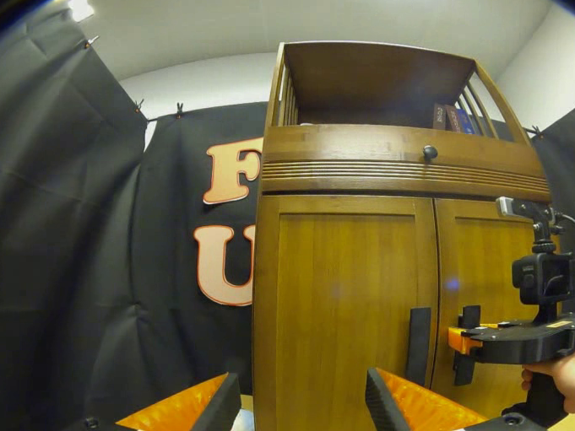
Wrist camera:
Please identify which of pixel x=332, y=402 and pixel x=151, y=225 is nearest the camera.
Pixel x=332, y=402.
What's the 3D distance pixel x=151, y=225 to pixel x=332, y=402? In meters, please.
Approx. 0.930 m.
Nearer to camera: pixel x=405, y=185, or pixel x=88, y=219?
Pixel x=405, y=185.
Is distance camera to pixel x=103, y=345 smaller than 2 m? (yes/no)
Yes.
